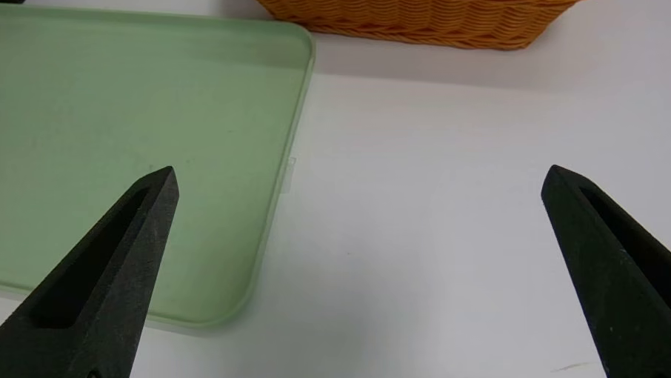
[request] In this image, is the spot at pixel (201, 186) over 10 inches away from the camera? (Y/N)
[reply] Y
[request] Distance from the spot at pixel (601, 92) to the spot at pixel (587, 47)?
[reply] About 1.8 inches
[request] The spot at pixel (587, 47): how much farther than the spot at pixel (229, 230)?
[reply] About 2.5 inches
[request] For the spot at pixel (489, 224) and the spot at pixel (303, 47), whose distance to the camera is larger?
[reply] The spot at pixel (303, 47)
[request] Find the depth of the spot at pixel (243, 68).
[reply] About 16.3 inches
